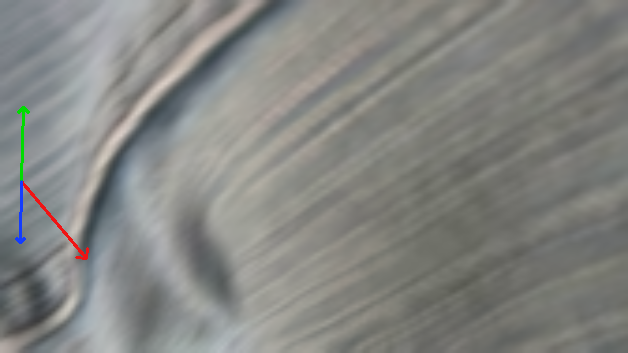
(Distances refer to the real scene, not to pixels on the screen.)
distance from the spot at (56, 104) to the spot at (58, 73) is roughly 0.2in
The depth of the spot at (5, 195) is 5.2in.
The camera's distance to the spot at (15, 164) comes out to 5.1in.
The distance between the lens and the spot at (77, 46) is 4.8in.
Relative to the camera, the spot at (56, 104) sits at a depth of 4.9in.
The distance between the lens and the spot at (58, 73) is 4.9in.
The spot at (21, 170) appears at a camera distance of 5.1in.
